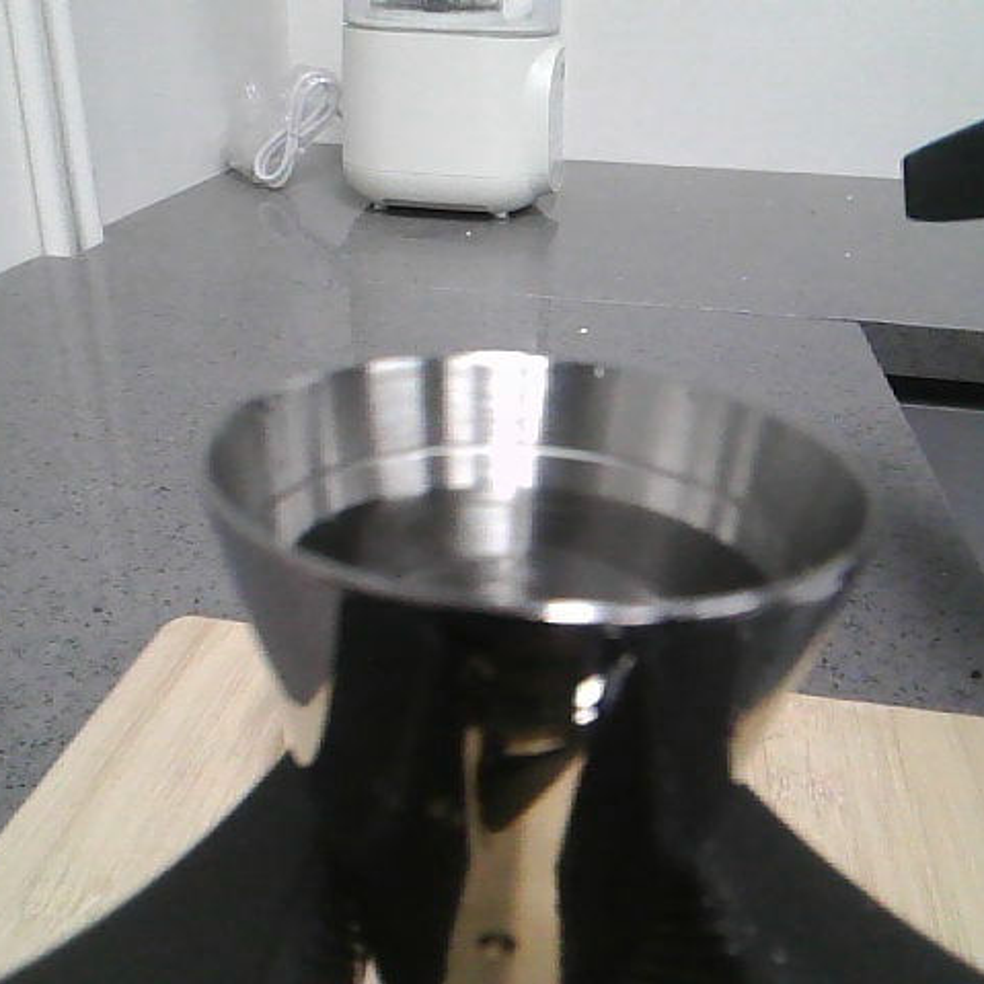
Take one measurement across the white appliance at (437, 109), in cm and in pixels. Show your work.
True size ~ 20.3 cm
Edges: (339, 109), (561, 109)
Size in the image = 561 - 339 = 222 px
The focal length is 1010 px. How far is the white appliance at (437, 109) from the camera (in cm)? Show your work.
Depth = focal length * true size / size in the image = 1010 * 20.3 / 222 = 92.4 cm
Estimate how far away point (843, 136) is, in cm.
120.1
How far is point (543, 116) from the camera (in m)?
0.921
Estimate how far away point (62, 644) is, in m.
0.356
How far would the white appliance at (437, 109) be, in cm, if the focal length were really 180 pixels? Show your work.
Depth = focal length * true size / size in the image = 180 * 20.3 / 222 = 16.5 cm
